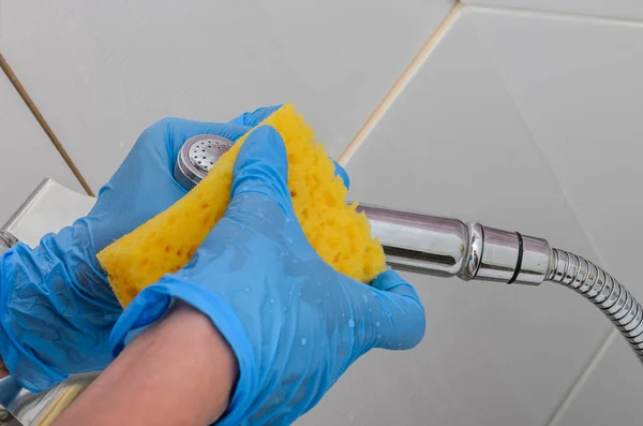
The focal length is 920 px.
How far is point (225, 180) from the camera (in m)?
0.41
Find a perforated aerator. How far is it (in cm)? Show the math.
Position in the image: (198, 158)
Opposite edges: (177, 181), (220, 136)
Size in the image = √((220 - 177)² + (181 - 136)²) = 62 px
Physical size ≈ 2.9 cm
Distance = focal length × physical size / size in the image = 920 × 2.9 / 62 = 43.0 cm
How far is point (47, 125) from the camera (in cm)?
50.8
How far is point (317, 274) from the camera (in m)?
0.38
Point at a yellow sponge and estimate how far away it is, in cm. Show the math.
Position in the image: (213, 201)
Opposite edges: (98, 254), (344, 196)
Size in the image = √((344 - 98)² + (254 - 196)²) = 253 px
Physical size ≈ 11.3 cm
Distance = focal length × physical size / size in the image = 920 × 11.3 / 253 = 41.1 cm
